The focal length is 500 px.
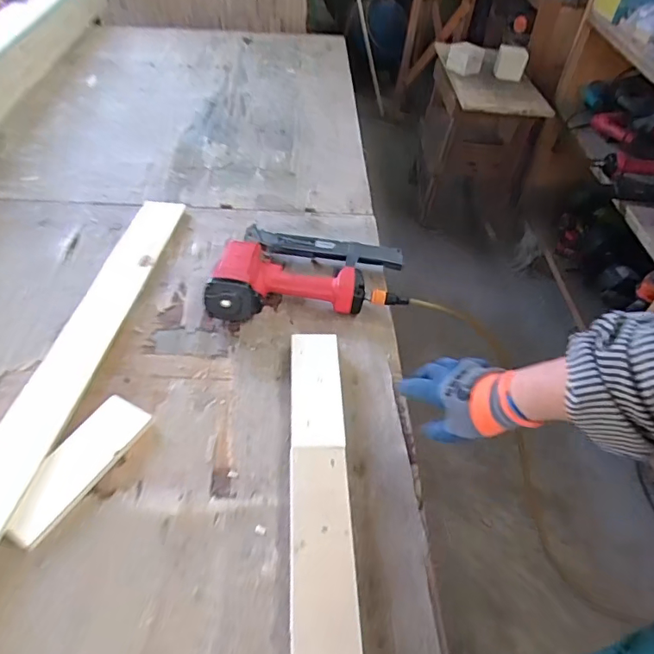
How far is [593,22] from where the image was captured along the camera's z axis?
1692mm

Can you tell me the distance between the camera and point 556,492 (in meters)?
1.334

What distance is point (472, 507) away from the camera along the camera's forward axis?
1.301 metres

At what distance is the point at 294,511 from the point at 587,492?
1.058m

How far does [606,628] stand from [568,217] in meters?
1.275

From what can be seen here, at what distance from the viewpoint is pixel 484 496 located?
1.330 meters

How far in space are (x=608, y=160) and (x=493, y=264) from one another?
575 millimetres

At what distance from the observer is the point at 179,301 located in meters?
0.865

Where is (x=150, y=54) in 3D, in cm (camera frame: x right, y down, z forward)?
(-61.6, -95.0, 173.3)

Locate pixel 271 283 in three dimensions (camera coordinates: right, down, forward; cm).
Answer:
(-9.4, -7.3, 83.7)

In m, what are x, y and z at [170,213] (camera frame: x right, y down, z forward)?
(-0.325, -0.235, 1.030)

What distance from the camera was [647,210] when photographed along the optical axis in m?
1.411

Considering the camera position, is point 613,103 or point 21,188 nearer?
point 21,188

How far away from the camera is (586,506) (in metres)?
1.302

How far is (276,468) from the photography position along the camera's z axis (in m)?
0.655

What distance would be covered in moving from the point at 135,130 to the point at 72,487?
1.031 m

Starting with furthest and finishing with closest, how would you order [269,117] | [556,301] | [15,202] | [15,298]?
[556,301] > [269,117] > [15,202] > [15,298]

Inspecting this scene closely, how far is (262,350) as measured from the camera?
0.798 m

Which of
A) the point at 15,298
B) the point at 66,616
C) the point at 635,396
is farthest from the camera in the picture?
the point at 15,298

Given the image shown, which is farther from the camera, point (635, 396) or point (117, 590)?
point (117, 590)

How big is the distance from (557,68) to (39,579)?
7.706 ft

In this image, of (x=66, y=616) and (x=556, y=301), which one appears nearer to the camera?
(x=66, y=616)

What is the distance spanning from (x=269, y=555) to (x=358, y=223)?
27.65 inches
